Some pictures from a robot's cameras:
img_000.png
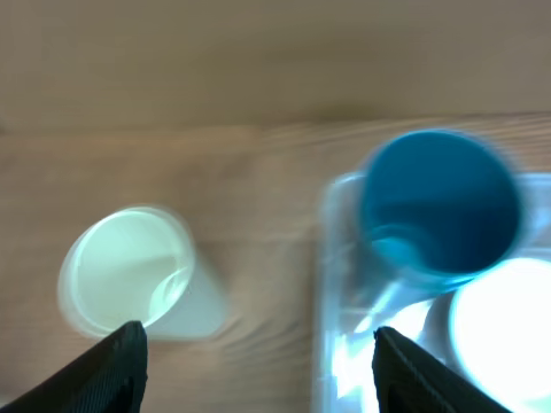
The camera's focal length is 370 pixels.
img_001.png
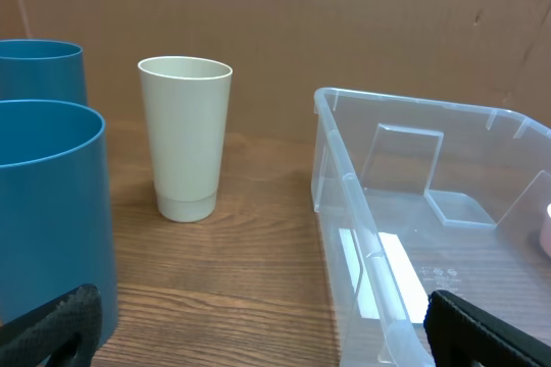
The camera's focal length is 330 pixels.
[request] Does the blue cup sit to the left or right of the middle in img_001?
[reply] left
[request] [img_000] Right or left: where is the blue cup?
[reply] right
